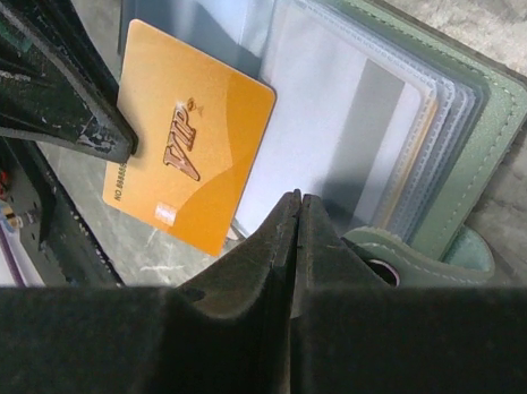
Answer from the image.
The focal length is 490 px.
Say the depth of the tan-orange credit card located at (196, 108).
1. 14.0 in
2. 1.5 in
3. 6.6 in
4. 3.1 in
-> 3
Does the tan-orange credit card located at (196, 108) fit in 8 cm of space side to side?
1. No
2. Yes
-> 2
